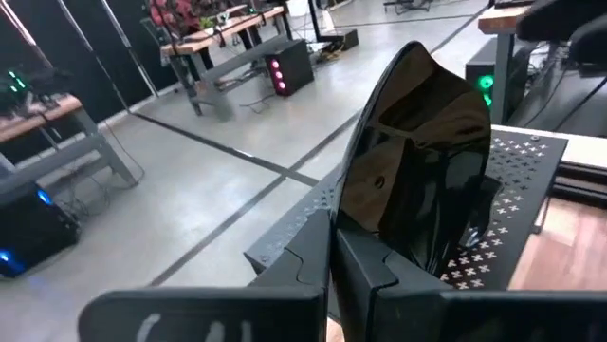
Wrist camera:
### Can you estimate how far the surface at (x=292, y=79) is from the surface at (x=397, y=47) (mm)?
1436 millimetres

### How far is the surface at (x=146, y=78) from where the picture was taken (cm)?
426.5 centimetres

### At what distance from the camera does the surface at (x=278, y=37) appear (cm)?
348.0 centimetres

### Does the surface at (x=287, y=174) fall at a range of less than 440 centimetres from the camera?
yes

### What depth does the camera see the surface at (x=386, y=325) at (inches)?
2.2 inches

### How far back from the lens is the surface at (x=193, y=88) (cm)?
336.6 centimetres

